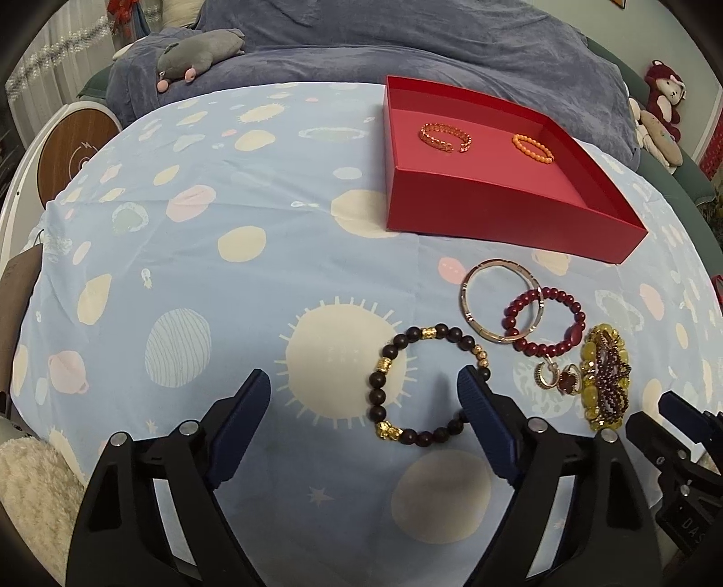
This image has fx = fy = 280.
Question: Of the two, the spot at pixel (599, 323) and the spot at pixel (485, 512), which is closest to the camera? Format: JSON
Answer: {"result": "spot at pixel (485, 512)"}

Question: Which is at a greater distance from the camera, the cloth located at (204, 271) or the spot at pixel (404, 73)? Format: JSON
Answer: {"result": "spot at pixel (404, 73)"}

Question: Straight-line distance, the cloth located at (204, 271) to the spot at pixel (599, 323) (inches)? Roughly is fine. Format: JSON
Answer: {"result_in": 11}

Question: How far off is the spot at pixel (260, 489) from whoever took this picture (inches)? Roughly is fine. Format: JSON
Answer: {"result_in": 4}

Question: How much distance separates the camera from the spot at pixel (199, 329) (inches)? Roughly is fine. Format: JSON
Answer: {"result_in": 5}

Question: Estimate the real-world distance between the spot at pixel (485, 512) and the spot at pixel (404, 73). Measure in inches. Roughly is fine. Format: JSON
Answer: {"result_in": 38}

